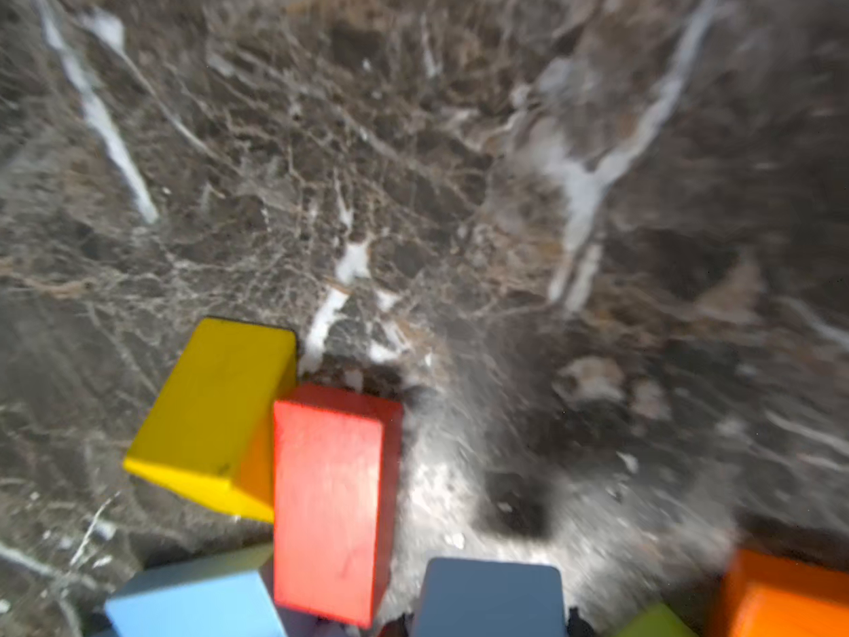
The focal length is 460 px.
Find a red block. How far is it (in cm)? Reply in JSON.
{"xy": [333, 428], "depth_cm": 11.4}
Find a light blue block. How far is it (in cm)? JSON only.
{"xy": [193, 614], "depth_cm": 14.0}
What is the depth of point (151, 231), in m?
0.124
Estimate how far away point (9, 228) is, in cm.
13.1
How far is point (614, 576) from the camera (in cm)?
12.8
